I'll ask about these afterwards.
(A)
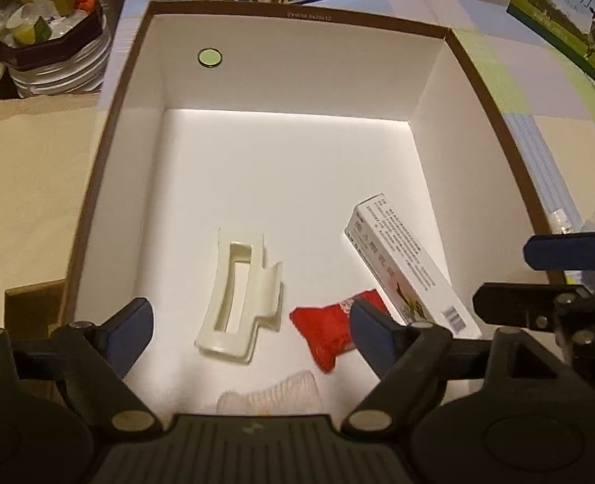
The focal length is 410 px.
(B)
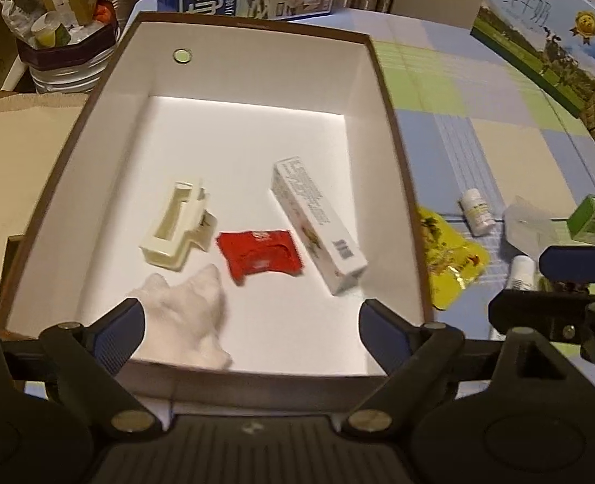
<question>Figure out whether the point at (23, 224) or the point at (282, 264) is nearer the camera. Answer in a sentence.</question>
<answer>Comparing how far the point at (282, 264) and the point at (23, 224) are from the camera, the nearer is the point at (282, 264).</answer>
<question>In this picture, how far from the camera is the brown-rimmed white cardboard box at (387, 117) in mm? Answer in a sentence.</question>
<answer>The depth at the brown-rimmed white cardboard box at (387, 117) is 316 mm.</answer>
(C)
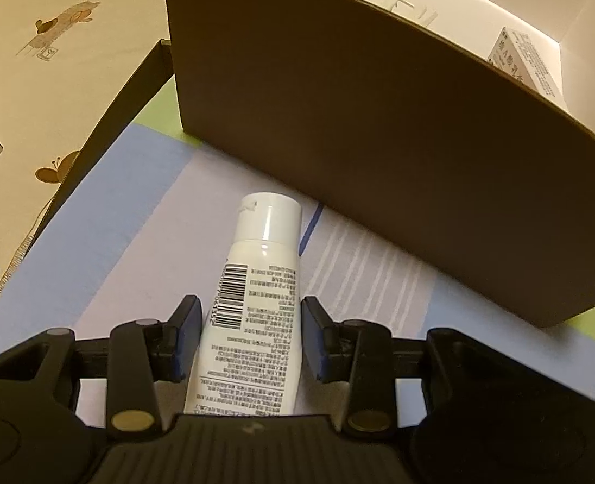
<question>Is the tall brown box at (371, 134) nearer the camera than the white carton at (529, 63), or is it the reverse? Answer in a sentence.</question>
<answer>The tall brown box at (371, 134) and the white carton at (529, 63) differ in depth, and the closer of them is the tall brown box.</answer>
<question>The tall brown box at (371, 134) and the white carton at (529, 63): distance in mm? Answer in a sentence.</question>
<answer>Measured point to point, the tall brown box at (371, 134) and the white carton at (529, 63) are 191 mm apart.</answer>
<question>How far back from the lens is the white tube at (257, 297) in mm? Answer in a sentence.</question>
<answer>From where the picture was taken, the white tube at (257, 297) is about 139 mm away.</answer>
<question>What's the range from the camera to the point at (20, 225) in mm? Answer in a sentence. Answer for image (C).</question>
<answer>The range from the camera to the point at (20, 225) is 448 mm.</answer>
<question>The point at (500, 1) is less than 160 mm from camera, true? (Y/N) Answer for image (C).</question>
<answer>N.</answer>
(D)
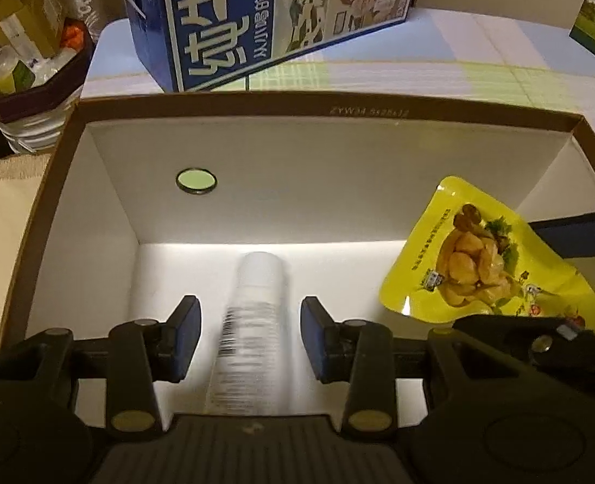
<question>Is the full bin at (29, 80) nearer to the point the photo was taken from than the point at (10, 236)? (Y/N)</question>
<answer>N.</answer>
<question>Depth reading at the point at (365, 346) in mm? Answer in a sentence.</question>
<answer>The camera sees the point at (365, 346) at a depth of 93 mm.</answer>
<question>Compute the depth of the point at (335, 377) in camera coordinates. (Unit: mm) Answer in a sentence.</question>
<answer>The depth of the point at (335, 377) is 105 mm.</answer>
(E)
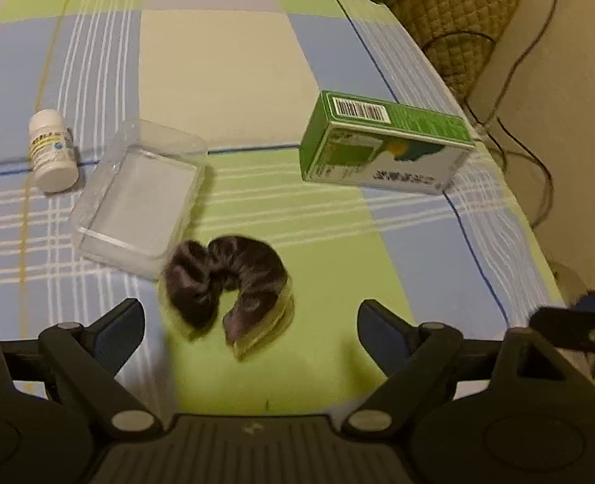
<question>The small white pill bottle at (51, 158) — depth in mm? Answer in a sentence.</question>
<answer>The distance from the camera to the small white pill bottle at (51, 158) is 192 mm.</answer>
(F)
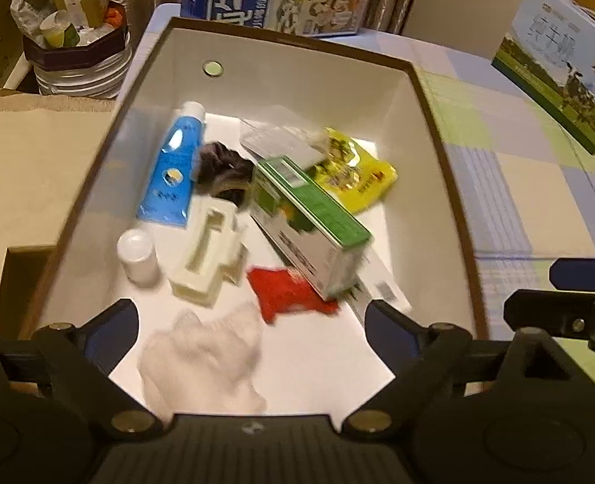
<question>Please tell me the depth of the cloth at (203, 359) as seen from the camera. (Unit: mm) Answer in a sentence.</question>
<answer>The distance from the camera to the cloth at (203, 359) is 232 mm.</answer>
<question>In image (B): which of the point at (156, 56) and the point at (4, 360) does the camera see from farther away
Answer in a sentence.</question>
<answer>When the point at (156, 56) and the point at (4, 360) are compared by camera distance, the farther is the point at (156, 56).</answer>
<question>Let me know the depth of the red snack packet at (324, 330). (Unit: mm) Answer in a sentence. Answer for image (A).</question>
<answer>The red snack packet at (324, 330) has a depth from the camera of 254 mm.</answer>
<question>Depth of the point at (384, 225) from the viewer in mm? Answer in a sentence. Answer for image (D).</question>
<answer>Along the camera's viewing axis, the point at (384, 225) is 232 mm out.</answer>
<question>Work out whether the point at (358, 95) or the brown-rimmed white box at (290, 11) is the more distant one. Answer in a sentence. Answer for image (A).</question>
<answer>Between the point at (358, 95) and the brown-rimmed white box at (290, 11), the more distant from the lens is the point at (358, 95).</answer>
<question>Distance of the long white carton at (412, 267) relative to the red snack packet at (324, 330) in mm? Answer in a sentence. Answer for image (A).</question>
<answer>A straight line from the red snack packet at (324, 330) to the long white carton at (412, 267) would be 70 mm long.</answer>
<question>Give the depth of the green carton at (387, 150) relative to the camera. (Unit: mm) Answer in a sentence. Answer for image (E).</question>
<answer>The green carton at (387, 150) appears at a camera distance of 252 mm.</answer>
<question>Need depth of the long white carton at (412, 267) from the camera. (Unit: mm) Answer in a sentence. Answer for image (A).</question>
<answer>The long white carton at (412, 267) appears at a camera distance of 261 mm.</answer>
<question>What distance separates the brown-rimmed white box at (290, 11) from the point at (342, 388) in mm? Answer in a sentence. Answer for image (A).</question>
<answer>The point at (342, 388) lies at a distance from the brown-rimmed white box at (290, 11) of about 270 mm.</answer>
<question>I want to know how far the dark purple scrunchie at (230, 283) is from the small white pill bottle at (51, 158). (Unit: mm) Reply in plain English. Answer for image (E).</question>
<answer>Straight-line distance, the dark purple scrunchie at (230, 283) to the small white pill bottle at (51, 158): 123 mm.</answer>
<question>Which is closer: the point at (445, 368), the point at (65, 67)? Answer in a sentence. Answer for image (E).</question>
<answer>Looking at the point at (445, 368) and the point at (65, 67), what sits nearer the lens is the point at (445, 368).</answer>
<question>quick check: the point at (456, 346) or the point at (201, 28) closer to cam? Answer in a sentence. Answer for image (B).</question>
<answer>Of the two, the point at (456, 346) and the point at (201, 28), the one nearest the camera is the point at (456, 346).</answer>
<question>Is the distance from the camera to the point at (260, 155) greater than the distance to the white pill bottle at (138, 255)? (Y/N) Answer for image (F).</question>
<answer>Y.</answer>
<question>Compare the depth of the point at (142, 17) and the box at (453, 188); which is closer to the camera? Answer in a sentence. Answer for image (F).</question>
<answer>Of the two, the point at (142, 17) and the box at (453, 188), the one nearest the camera is the box at (453, 188).</answer>
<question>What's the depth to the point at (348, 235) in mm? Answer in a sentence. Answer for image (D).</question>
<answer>The point at (348, 235) has a depth from the camera of 239 mm.</answer>
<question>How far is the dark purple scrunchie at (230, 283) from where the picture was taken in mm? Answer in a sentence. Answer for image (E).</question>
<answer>The distance from the camera to the dark purple scrunchie at (230, 283) is 194 mm.</answer>
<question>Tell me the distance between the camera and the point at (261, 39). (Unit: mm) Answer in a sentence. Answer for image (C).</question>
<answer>The distance between the lens and the point at (261, 39) is 135 mm.</answer>
